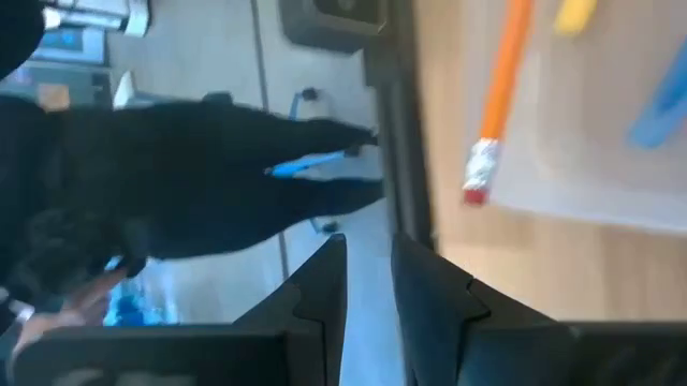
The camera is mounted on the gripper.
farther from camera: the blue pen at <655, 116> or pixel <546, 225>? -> pixel <546, 225>
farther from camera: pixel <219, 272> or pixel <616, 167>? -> pixel <219, 272>
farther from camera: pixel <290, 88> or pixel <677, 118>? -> pixel <290, 88>
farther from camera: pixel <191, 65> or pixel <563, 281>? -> pixel <191, 65>
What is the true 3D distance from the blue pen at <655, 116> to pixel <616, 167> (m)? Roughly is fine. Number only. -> 0.02
